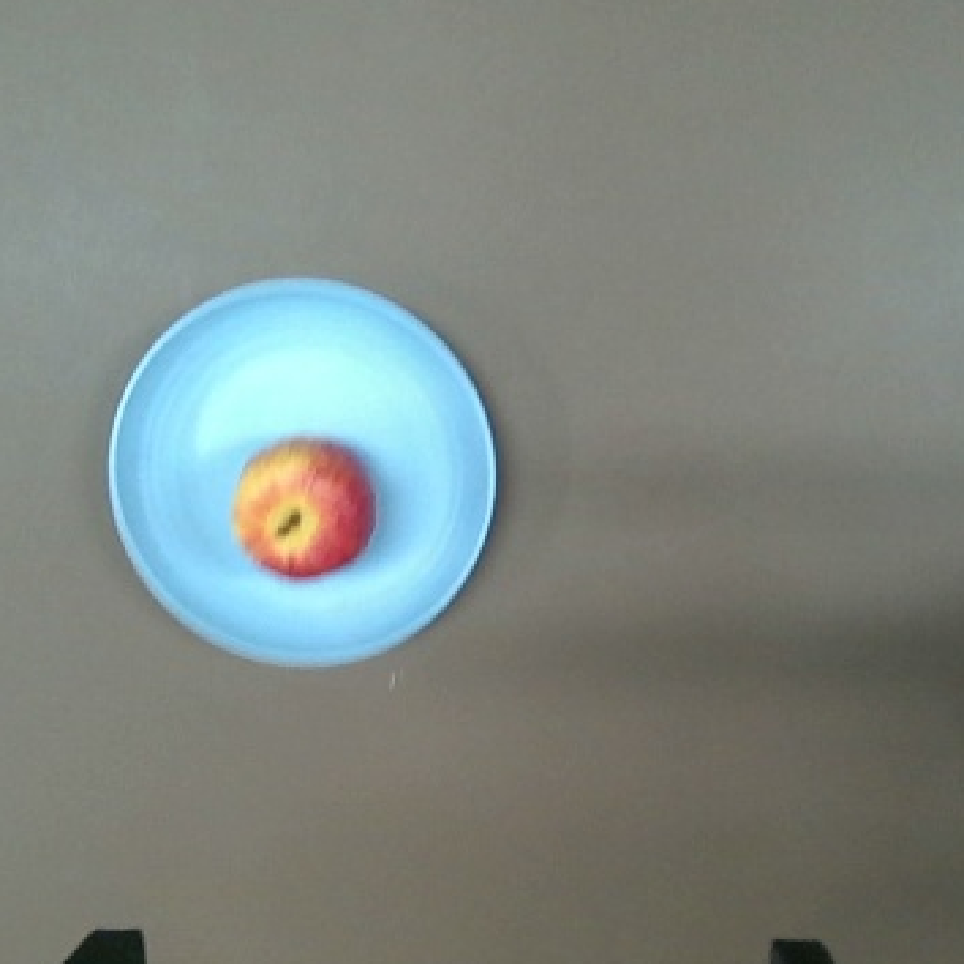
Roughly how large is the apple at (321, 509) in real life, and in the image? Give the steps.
Real size ≈ 6.9 cm
Edges: (232, 509), (374, 509)
Size in the image = 374 − 232 = 142 px
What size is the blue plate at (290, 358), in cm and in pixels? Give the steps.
Real size ≈ 20.3 cm
Edges: (302, 279), (302, 665)
Size in the image = 665 − 279 = 386 px
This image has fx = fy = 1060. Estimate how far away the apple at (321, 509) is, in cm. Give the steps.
Distance from the camera = focal length × real size / size in the image = 1060 × 6.9 / 142 = 51.5 cm
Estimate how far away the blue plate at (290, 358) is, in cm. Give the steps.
Distance from the camera = focal length × real size / size in the image = 1060 × 20.3 / 386 = 55.7 cm
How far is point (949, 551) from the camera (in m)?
0.610
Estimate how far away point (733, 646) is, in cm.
61.4
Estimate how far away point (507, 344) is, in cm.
56.5
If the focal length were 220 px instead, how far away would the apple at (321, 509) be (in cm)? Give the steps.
Distance from the camera = focal length × real size / size in the image = 220 × 6.9 / 142 = 10.7 cm
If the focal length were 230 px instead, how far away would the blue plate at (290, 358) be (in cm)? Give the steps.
Distance from the camera = focal length × real size / size in the image = 230 × 20.3 / 386 = 12.1 cm
